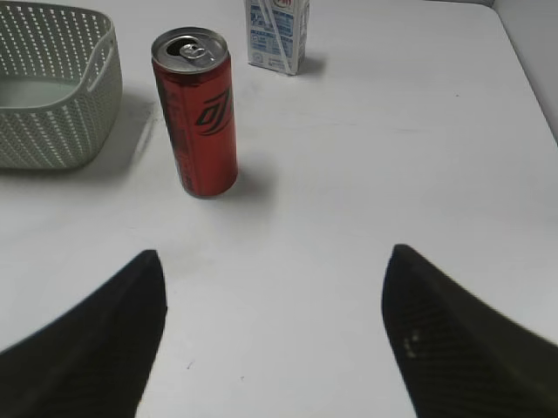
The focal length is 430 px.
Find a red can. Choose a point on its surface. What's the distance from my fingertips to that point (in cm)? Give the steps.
Where the fingertips would meet: pixel (276, 283), depth ≈ 12.1 cm
Red can: pixel (190, 57), depth ≈ 28.7 cm
Ahead = object depth - fingertip depth = 28.7 - 12.1 = 16.6 cm
Right of the fingertips ≈ -5.9 cm
Down from the fingertips ≈ -11.7 cm
Straight-line distance = sqrt(ahead^2 + right^2 + down^2) = sqrt(16.6^2 + (-5.9)^2 + (-11.7)^2) = 21.1 cm
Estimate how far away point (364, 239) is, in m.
0.348
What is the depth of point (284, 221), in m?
0.361
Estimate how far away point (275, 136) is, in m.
0.428
